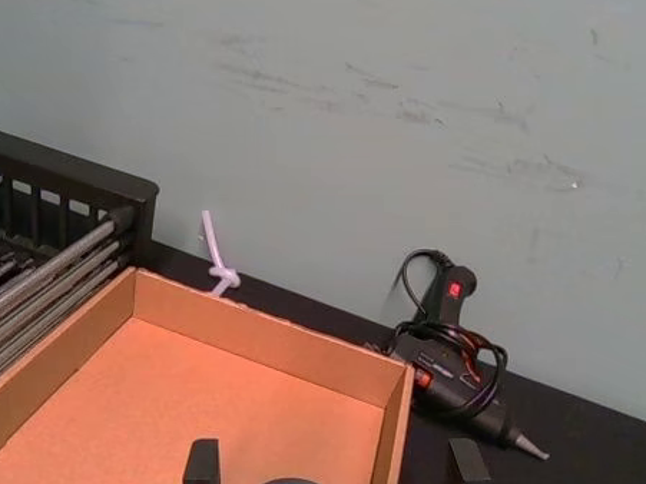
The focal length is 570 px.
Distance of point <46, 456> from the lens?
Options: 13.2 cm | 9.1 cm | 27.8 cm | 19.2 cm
27.8 cm

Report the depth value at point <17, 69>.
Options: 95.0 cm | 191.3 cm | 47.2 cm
47.2 cm

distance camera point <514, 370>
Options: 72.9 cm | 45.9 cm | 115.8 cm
45.9 cm

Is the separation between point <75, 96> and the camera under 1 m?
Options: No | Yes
Yes

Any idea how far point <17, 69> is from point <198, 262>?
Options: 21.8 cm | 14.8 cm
21.8 cm

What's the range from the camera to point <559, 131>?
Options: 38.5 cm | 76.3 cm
38.5 cm

